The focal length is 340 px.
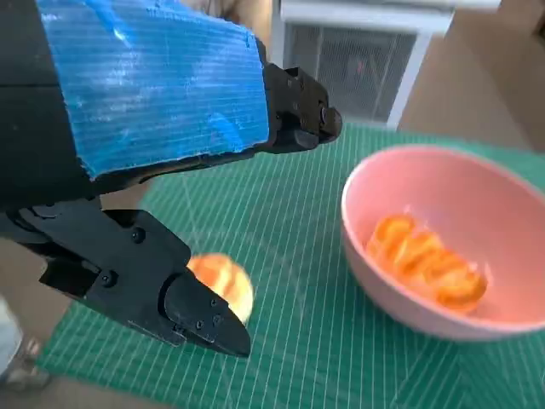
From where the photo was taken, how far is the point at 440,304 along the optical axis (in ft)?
0.928

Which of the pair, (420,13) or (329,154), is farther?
(420,13)

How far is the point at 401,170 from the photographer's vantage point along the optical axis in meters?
0.341

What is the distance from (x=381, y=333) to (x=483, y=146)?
14.26 inches

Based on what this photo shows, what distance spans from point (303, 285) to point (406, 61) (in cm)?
130.9

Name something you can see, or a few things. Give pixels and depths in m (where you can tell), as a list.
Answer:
- bowl (452, 247)
- bun (223, 285): 0.289 m

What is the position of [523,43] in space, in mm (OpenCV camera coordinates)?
(1935, -1256, 2544)

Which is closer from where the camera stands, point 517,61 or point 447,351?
point 447,351

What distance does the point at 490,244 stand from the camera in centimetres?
33.3

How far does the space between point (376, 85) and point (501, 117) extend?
3.117 feet

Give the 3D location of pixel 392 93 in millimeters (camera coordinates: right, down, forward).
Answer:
(527, -495, 1452)

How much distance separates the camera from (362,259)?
0.814 feet

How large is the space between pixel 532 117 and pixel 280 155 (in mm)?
2089

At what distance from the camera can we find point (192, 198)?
40.5 cm

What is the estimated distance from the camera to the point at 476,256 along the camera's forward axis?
340 mm

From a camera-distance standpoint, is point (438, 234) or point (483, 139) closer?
point (438, 234)

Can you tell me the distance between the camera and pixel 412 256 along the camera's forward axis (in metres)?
0.305

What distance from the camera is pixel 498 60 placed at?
92.41 inches
